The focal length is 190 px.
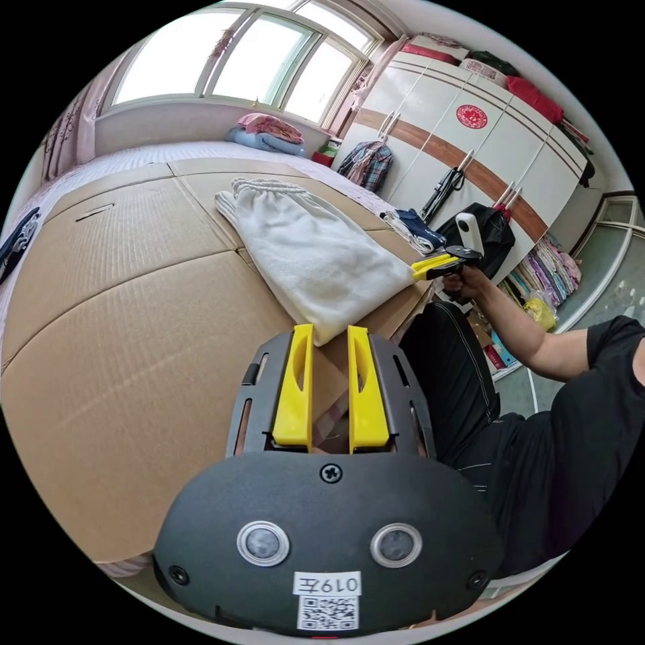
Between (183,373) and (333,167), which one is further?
(333,167)

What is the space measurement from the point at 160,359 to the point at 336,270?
278mm

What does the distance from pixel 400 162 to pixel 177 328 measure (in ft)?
9.980

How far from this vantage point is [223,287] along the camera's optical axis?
0.836 ft

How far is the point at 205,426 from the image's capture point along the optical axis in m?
0.152

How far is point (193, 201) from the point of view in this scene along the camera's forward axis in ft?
1.202

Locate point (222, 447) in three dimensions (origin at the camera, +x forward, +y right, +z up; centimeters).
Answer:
(14.8, -10.1, -11.9)

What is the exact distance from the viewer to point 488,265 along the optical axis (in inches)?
64.40

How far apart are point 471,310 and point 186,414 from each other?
3013 millimetres

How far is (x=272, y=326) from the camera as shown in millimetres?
253

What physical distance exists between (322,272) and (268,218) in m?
0.173

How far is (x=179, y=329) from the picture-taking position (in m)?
0.193

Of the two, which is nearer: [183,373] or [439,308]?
[183,373]

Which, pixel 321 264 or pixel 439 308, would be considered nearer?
pixel 321 264

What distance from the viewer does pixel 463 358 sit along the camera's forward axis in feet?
1.600

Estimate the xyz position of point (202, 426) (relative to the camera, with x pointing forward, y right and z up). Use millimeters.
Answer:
(150, -123, -100)

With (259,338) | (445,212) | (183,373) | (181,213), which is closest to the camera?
(183,373)

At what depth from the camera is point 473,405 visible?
41.6cm

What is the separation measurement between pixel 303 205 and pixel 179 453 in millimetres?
541

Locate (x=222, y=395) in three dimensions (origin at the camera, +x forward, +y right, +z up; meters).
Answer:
(0.177, -0.109, -0.073)

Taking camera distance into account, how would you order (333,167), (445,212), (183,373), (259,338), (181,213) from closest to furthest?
(183,373), (259,338), (181,213), (445,212), (333,167)

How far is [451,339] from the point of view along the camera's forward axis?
0.515 metres

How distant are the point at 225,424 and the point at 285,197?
18.87 inches
